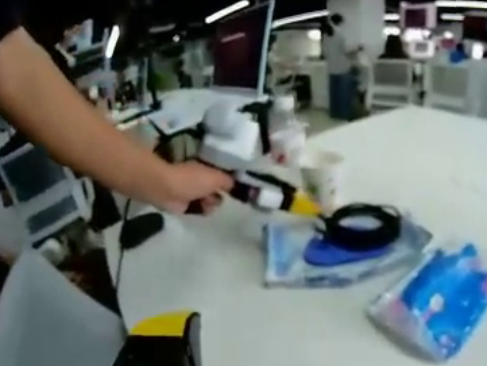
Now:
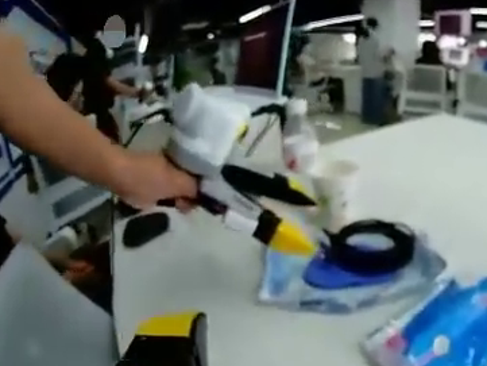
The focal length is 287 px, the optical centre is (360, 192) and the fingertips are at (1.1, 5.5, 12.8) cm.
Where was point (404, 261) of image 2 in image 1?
[393, 237]
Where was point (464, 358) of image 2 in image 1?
[458, 313]
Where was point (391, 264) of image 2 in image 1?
[383, 240]
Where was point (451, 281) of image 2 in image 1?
[437, 251]
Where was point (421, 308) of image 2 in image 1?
[415, 274]
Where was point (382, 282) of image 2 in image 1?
[376, 256]
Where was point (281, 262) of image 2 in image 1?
[283, 246]
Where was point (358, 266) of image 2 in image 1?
[352, 244]
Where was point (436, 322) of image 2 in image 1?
[429, 284]
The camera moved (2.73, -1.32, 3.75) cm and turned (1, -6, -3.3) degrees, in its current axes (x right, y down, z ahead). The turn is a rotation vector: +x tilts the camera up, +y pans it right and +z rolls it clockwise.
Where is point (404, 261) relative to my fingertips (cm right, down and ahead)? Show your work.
Match in image 1: (393, 237)
Lens distortion: small
Corrected for the turn = (393, 237) rotated by (-1, 6, 3.3) degrees = (421, 246)
Parallax in x = 421 − 404 = 17 px
Pixels from centre = 421 − 360 = 61 px
Depth = (focal length × move right − pixels from centre × move ahead) ÷ parallax = (287 × 2.73 − 61 × 3.75) ÷ 17 = (783.51 − 228.75) ÷ 17 = 554.76 ÷ 17 = 32.6 cm
Right of the camera ≈ 5.0 cm
Down from the camera ≈ 8.1 cm
From the fingertips = (right, down, depth) − fingertips = (5.0, 8.1, 32.6) − (1.1, 5.5, 12.8) = (3.9, 2.6, 19.8) cm
Between the fingers? no
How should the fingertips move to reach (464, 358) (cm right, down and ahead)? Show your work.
Match in image 1: (458, 313)
Lens distortion: too large to triangulate
Depth by eye ≈ 21.4 cm
Right of the camera ≈ 9.3 cm
Down from the camera ≈ 14.9 cm
From the fingertips = (right, down, depth) − fingertips = (9.3, 14.9, 21.4) − (1.1, 5.5, 12.8) = (8.2, 9.4, 8.6) cm
Between the fingers? no
